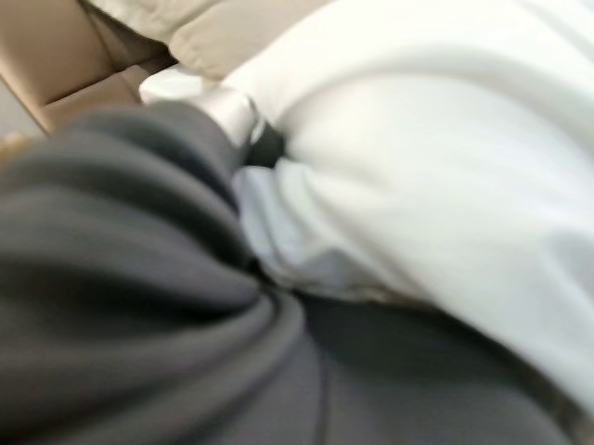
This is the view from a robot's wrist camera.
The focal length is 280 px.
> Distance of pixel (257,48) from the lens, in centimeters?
The camera is 45.0 cm from pixel (257,48).
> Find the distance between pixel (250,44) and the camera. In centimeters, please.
I'd say 44.9 cm.
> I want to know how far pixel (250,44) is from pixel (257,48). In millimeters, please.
It comes to 14 mm.
